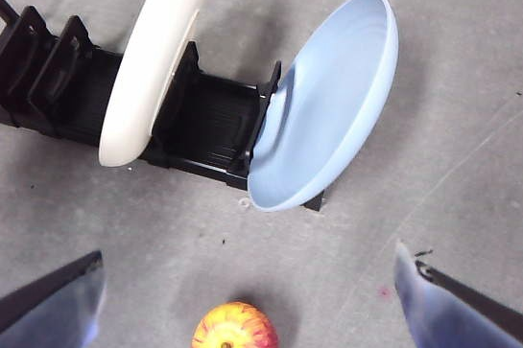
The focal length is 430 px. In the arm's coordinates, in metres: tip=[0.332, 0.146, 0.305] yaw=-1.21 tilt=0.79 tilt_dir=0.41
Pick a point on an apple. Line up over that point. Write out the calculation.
Apple: at (234, 347)
Spot straight below the gripper: (267, 336)
Error right in the picture ≈ -0.025 m
Error up in the picture ≈ -0.012 m
Picture right, in the arm's axes = (cos(yaw), sin(yaw)) = (cos(-1.21), sin(-1.21)) = (0.353, -0.936)
Picture up, in the arm's axes = (-sin(yaw), cos(yaw)) = (0.936, 0.353)
Move = error right × picture right + error up × picture up = -0.025 × (0.353, -0.936) + (-0.012) × (0.936, 0.353) = (-0.020, 0.019) m
Goal = tip + move = (0.332, 0.146) + (-0.020, 0.019) = (0.312, 0.165) m
Length of the move = √((-0.020)² + 0.019²) = 0.028 m
Lined up already (within 0.02 m)? 0.028 ≥ 0.02, so no
